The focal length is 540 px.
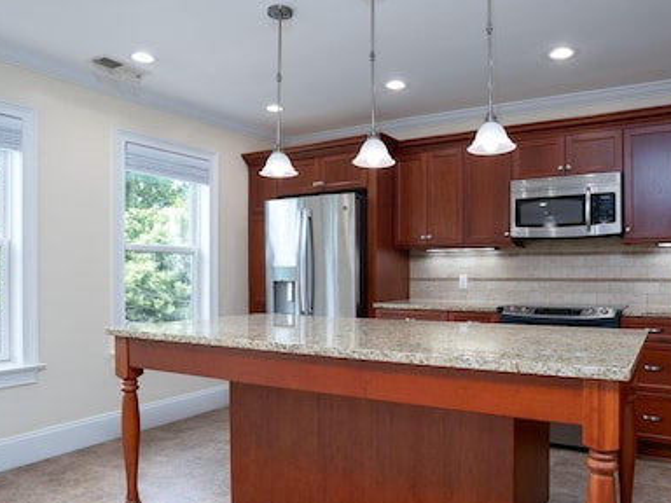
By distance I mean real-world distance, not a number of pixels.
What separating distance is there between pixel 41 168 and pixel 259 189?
5.91 ft

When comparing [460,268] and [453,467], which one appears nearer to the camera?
[453,467]

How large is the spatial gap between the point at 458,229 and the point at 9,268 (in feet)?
9.89

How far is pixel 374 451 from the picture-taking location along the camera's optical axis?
213 cm

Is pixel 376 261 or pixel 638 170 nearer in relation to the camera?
pixel 638 170

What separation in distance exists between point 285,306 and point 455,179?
1712mm

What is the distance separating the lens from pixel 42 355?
3.51 m

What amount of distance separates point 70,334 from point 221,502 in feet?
5.45

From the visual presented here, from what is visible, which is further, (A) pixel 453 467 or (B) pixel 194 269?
(B) pixel 194 269

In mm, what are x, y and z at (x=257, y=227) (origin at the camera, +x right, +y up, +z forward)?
(-680, 205, 4915)

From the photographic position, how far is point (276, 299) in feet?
14.8

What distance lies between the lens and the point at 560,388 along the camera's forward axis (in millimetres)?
1406

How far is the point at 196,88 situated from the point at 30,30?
43.2 inches

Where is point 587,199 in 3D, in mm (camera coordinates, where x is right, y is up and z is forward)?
(1735, 352, 3555)

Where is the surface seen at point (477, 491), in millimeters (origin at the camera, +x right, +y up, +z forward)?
(523, -878, 1887)

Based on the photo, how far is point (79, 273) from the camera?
147 inches

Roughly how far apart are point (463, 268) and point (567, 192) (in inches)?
42.5

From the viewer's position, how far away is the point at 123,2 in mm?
2788

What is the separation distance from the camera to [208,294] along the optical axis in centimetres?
463

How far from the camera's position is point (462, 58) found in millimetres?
3311

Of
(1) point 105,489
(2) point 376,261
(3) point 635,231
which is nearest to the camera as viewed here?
(1) point 105,489

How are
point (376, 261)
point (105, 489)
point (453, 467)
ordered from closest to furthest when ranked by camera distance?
1. point (453, 467)
2. point (105, 489)
3. point (376, 261)

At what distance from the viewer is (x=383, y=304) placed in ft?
13.3
